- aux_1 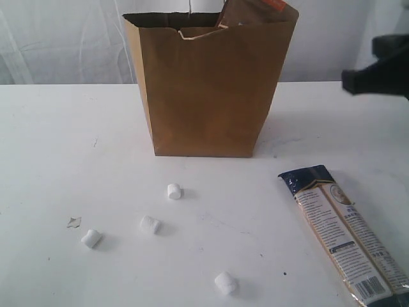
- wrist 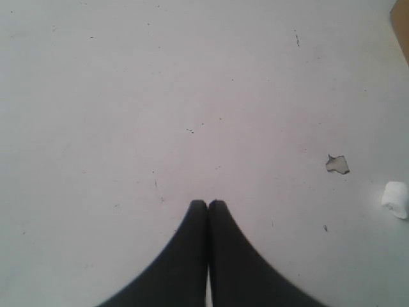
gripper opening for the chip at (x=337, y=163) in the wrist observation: 0.8 in.
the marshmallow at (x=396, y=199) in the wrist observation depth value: 9.9 in.
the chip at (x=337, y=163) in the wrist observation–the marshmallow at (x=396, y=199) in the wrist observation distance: 2.2 in.
